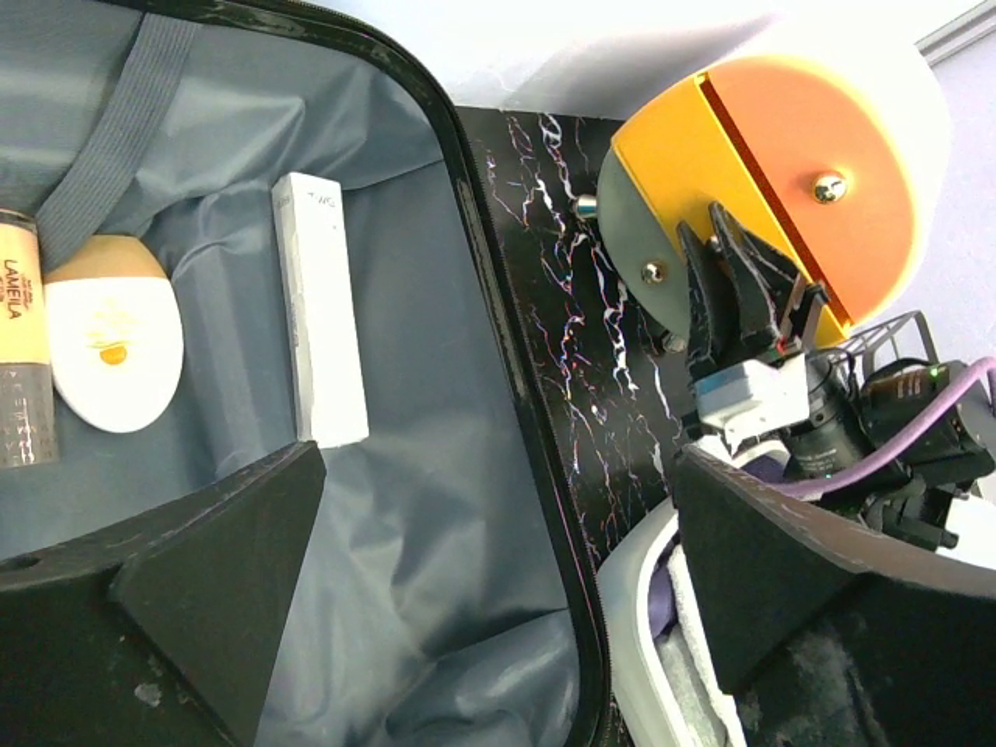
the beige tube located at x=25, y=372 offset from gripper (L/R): Left 8 inches.
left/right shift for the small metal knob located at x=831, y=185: Right 9 inches.
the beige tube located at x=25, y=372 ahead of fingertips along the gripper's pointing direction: 4 inches.
